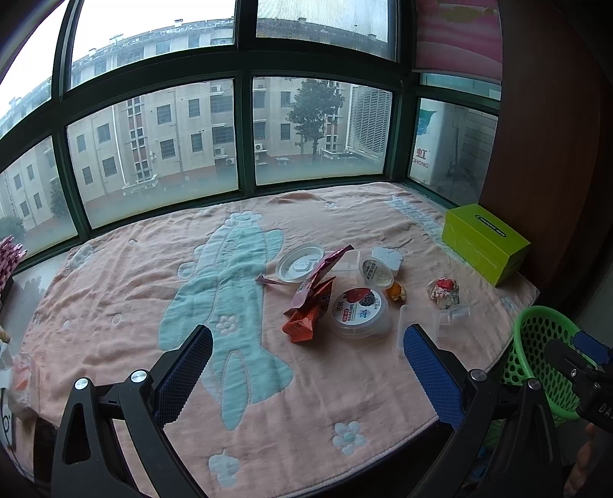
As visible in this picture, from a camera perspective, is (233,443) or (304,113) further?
(304,113)

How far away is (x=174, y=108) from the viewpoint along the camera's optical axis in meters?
0.500

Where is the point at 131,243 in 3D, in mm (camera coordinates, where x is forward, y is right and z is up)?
(507, -468, 45)

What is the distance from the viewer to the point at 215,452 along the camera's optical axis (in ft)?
0.604

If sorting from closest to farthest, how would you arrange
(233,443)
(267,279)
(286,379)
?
(233,443), (286,379), (267,279)

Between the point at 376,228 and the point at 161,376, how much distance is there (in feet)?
1.900

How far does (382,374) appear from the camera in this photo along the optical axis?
273 millimetres

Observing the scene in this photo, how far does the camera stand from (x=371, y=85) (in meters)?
0.657

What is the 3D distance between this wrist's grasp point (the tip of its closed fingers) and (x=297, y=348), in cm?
20.0

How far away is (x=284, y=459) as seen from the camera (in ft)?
0.610

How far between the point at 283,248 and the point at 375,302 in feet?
0.804

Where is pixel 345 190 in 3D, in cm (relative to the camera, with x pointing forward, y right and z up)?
(79.6, 14.0, 24.8)

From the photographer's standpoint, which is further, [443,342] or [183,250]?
[183,250]

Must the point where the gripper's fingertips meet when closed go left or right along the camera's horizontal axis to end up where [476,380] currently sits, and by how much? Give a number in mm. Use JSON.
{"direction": "right", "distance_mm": 61}

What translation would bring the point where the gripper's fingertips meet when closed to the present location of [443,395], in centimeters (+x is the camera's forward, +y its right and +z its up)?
(-6.4, 5.2, -1.6)

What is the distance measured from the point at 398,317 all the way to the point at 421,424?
0.590 feet

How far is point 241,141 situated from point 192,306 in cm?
50.7

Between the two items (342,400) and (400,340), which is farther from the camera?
(400,340)

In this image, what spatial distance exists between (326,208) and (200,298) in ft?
1.440

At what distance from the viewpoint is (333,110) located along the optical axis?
702mm

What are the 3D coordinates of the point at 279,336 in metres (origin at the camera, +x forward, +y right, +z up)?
(0.326, -0.038, -0.108)

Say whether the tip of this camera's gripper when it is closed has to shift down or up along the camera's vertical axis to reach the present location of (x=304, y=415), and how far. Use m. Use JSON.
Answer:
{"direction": "down", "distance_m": 0.145}

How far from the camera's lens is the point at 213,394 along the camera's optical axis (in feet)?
0.809

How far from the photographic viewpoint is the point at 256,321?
1.133 feet

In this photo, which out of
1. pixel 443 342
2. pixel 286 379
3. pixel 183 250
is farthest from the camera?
pixel 183 250

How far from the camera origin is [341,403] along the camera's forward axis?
244 millimetres

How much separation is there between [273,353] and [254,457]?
0.482ft
